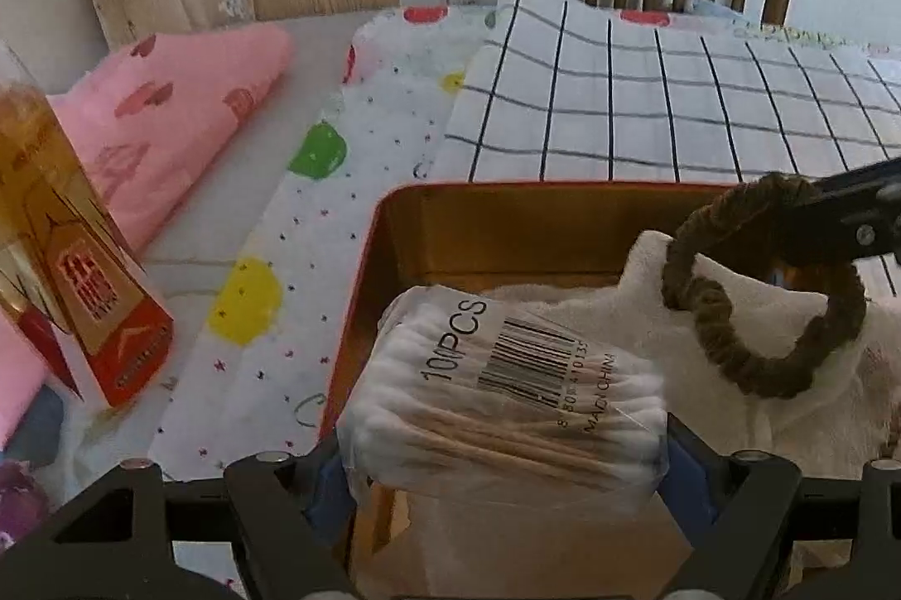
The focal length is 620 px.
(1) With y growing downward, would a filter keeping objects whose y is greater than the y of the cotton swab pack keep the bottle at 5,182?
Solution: no
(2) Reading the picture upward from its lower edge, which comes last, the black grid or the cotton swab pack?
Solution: the black grid
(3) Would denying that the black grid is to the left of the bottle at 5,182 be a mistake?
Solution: no
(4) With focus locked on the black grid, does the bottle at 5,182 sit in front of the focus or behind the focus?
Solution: in front of the focus
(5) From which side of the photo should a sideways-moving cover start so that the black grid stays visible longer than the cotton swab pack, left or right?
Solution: left
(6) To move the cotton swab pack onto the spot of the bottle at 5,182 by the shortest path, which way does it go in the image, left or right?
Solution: left
